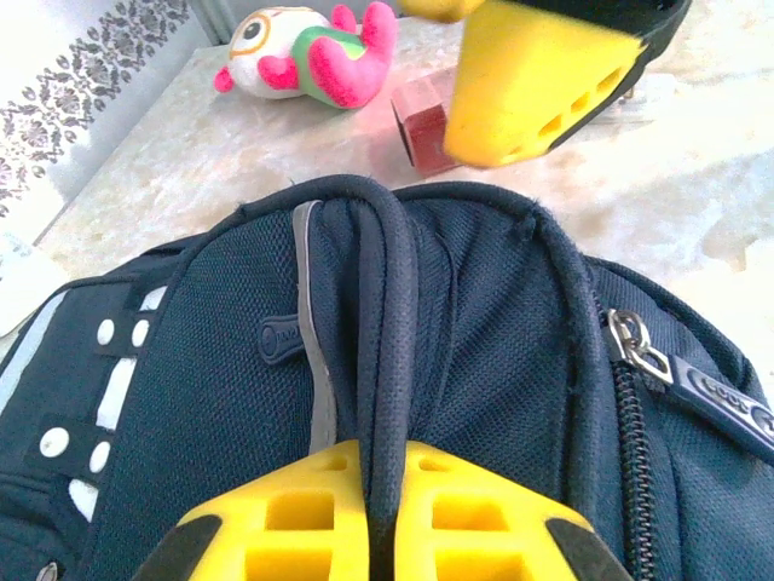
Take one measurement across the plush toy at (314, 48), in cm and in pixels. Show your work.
Real size ≈ 17.2 cm
Opposite edges: (232, 38), (391, 59)
Apparent size = √((391 - 232)² + (59 - 38)²) = 160 px
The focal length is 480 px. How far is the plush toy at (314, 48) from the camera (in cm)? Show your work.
Distance from the camera = focal length × real size / apparent size = 480 × 17.2 / 160 = 51.6 cm
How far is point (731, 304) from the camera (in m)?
0.27
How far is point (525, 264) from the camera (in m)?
0.11
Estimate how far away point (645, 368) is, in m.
0.09
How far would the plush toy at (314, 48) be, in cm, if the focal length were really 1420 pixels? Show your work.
Distance from the camera = focal length × real size / apparent size = 1420 × 17.2 / 160 = 152.7 cm
